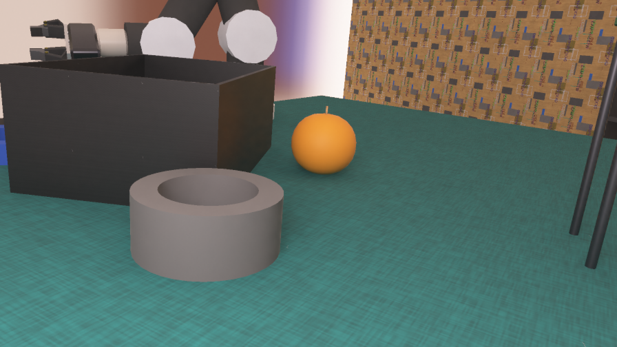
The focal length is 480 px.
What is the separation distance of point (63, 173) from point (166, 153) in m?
0.104

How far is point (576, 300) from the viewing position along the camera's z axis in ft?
1.142

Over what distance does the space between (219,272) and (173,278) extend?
0.031m

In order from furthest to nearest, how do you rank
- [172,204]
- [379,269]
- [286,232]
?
[286,232] > [379,269] > [172,204]

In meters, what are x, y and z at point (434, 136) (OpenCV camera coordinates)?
(0.242, -0.071, 0.928)

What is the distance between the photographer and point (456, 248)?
1.377 ft

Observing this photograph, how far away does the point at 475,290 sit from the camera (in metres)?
0.350

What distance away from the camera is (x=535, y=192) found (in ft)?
2.006

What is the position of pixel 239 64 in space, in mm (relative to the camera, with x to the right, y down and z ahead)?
(-100, -158, 702)

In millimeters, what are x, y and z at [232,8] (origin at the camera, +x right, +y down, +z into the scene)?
(-134, -291, 853)

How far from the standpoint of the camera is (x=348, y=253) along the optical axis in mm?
392

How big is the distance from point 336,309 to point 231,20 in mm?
654

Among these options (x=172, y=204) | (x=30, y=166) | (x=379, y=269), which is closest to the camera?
(x=172, y=204)

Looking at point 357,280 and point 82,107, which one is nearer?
point 357,280

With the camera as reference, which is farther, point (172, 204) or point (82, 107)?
point (82, 107)

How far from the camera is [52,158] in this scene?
1.469 ft

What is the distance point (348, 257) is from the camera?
15.20 inches

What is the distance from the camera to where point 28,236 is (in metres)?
0.375

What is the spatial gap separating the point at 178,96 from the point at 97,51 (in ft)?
1.501

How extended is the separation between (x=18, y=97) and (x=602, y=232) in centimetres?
51.5

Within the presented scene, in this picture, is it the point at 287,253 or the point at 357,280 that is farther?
the point at 287,253

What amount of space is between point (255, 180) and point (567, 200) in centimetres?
40.7

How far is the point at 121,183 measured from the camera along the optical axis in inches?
17.63
